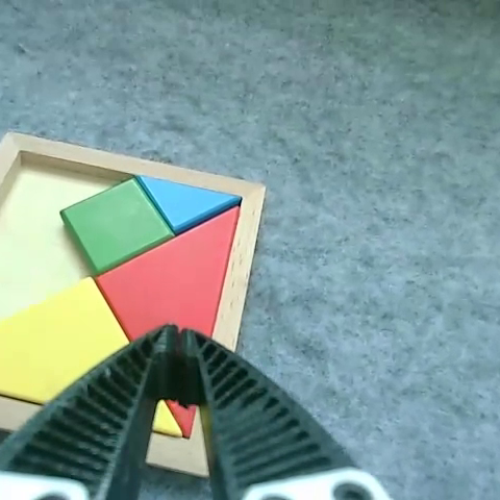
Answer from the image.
In this frame rotated by 180 degrees, is the yellow triangle at 30,345 to the right or left of the green square?
right
If you slide a sheet of paper down over the printed photo from its top edge, which of the yellow triangle at 30,345 or the light blue triangle at 186,201 gets hidden first?
the light blue triangle
Suppose the image is mirrored top-to-bottom; is the light blue triangle at 186,201 then positioned higher in it than the red triangle at 176,282?
no
With x counting up from the image's left edge, would assigning the green square's x to the yellow triangle at 30,345 by mistake give an x that is too small or too large?
too large
